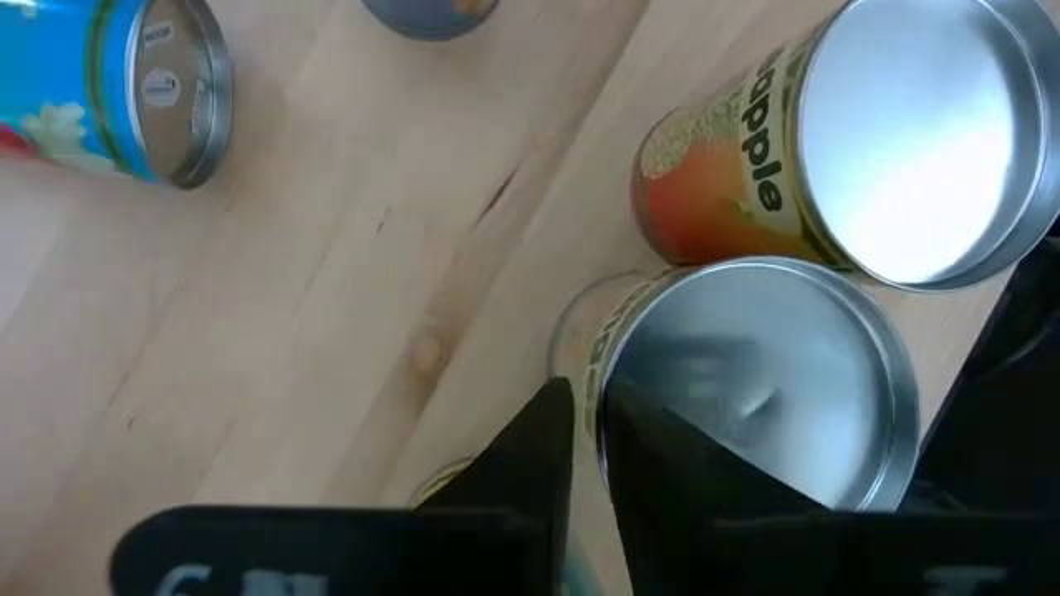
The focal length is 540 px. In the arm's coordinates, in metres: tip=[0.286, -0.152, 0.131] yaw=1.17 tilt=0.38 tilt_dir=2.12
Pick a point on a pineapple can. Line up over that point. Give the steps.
Pineapple can: at (746, 166)
Spot straight below the gripper: (506, 345)
Offset right in the image ≈ 0.043 m
Offset up in the image ≈ 0.051 m
Image right, in the arm's axes = (cos(yaw), sin(yaw)) = (cos(1.17), sin(1.17)) = (0.390, 0.921)
Image up, in the arm's axes = (-sin(yaw), cos(yaw)) = (-0.921, 0.390)
Move = offset right · image right + offset up · image up = 0.043 · (0.390, 0.921) + 0.051 · (-0.921, 0.390) = (-0.030, 0.059) m
New position = tip + move = (0.286, -0.152) + (-0.030, 0.059) = (0.256, -0.093) m
Length of the move = √((-0.030)² + 0.059²) = 0.066 m
Lined up before the move (within 0.02 m)? 0.066 ≥ 0.02, so no
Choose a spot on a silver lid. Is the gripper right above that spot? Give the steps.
Silver lid: at (746, 381)
Spot straight below the gripper: (506, 345)
Offset right in the image ≈ 0.032 m
Offset up in the image ≈ 0.004 m
Image right, in the arm's axes = (cos(yaw), sin(yaw)) = (cos(1.17), sin(1.17)) = (0.390, 0.921)
Image up, in the arm's axes = (-sin(yaw), cos(yaw)) = (-0.921, 0.390)
Move = offset right · image right + offset up · image up = 0.032 · (0.390, 0.921) + 0.004 · (-0.921, 0.390) = (0.009, 0.031) m
New position = tip + move = (0.286, -0.152) + (0.009, 0.031) = (0.295, -0.121) m
Length of the move = √(0.009² + 0.031²) = 0.032 m
Lined up (within 0.02 m)? 0.032 ≥ 0.02, so no
